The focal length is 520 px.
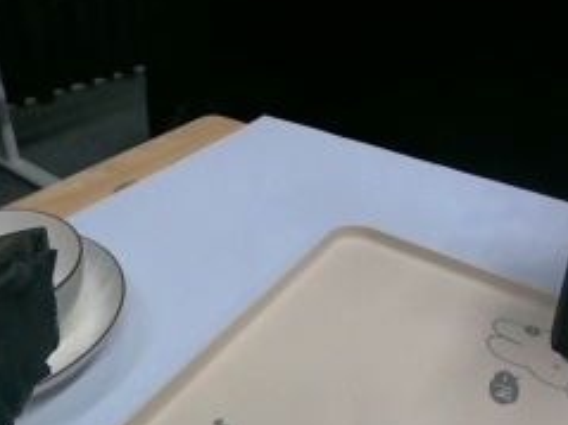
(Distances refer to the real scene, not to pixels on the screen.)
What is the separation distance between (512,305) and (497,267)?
0.056 metres

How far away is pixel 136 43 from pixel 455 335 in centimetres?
271.9

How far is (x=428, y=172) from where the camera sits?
25.08 inches

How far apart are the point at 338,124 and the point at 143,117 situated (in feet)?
4.430

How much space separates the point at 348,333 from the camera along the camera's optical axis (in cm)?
38.8

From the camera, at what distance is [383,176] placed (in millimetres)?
617

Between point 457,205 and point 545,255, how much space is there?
0.105 metres

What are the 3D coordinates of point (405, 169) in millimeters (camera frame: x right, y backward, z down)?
(146, -637, -52)

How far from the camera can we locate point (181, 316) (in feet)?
1.284

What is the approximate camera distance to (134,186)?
556 millimetres

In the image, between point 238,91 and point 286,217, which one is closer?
point 286,217

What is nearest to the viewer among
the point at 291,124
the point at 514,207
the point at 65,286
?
the point at 65,286

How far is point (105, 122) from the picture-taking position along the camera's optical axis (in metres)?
2.259

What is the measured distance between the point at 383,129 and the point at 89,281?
33.56 inches

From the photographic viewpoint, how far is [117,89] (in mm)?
2621

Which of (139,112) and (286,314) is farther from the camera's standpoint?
(139,112)

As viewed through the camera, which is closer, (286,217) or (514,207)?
(286,217)

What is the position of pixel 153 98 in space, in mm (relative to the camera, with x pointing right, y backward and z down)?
(-422, -1654, -367)

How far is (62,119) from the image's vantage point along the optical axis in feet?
7.363

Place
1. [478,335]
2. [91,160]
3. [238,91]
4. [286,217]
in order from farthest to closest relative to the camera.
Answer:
[91,160]
[238,91]
[286,217]
[478,335]

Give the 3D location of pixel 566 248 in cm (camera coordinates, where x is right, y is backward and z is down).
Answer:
(27.5, -51.6, 3.5)

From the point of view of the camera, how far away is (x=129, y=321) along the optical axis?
1.251 feet

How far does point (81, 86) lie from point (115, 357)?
2.476m
